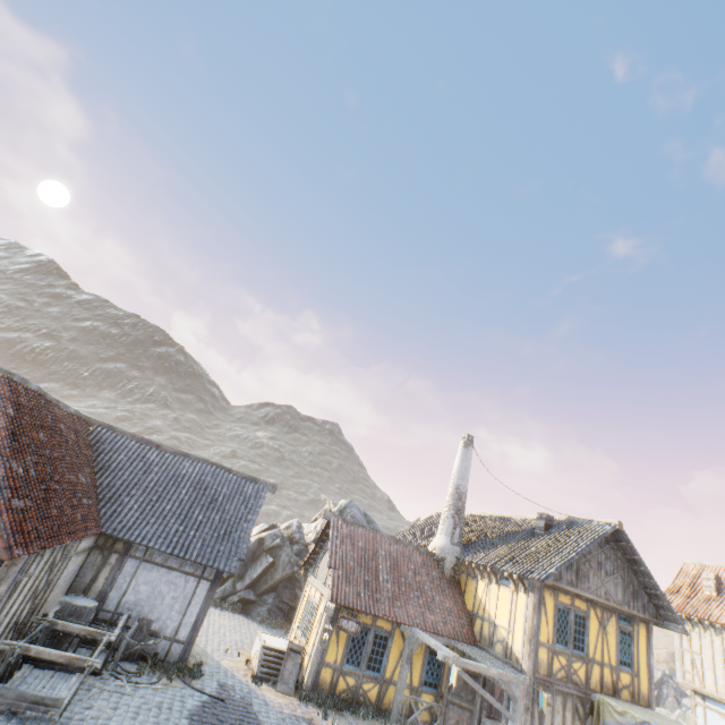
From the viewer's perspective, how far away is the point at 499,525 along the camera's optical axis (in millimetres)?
19156

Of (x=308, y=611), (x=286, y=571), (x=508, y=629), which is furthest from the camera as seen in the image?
(x=286, y=571)

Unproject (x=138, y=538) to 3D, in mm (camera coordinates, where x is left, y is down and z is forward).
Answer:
(7064, 5562, 11445)

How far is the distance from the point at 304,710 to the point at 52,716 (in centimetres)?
716

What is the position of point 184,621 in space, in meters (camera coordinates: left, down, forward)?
(5.80, 8.41, 11.78)

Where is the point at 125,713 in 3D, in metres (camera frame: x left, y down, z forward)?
(5.56, 8.21, 8.49)

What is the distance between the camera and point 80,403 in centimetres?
7162

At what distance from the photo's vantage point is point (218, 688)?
36.2 ft

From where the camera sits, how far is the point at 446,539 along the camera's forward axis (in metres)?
17.8

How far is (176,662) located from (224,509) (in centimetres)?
453

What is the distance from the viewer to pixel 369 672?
526 inches

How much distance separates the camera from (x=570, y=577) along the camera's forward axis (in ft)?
45.0

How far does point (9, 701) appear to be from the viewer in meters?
7.30

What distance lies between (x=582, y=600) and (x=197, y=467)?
15.8 metres

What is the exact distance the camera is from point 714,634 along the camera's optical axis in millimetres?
17359

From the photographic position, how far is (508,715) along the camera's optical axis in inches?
459

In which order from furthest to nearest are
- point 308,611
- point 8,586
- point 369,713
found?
point 308,611, point 369,713, point 8,586

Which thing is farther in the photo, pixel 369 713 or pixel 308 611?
pixel 308 611

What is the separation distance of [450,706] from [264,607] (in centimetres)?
1065

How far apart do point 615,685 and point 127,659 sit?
16.6 metres

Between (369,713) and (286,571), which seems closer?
(369,713)

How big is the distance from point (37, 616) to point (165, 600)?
3534mm
